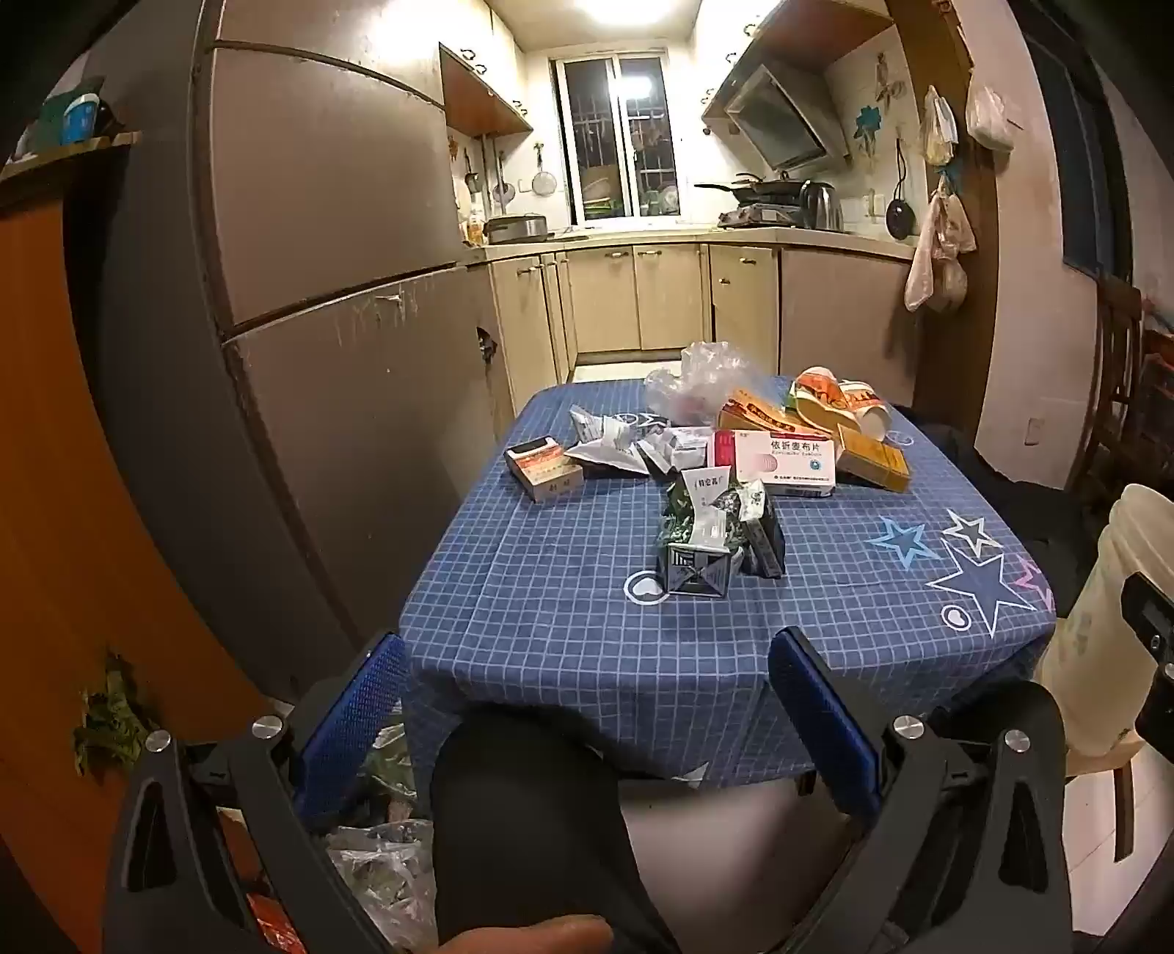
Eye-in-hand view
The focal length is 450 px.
How distant is the tall grey fridge at (314, 243) from the yellow box at (874, 460)?
[1] 30.4 centimetres [2] 64.0 centimetres

2

The small carton vs the blue checked cloth, which is nearer the lens?
[1] the small carton [2] the blue checked cloth

2

Width of the small carton please.
[1] 5.5 centimetres [2] 11.4 centimetres

1

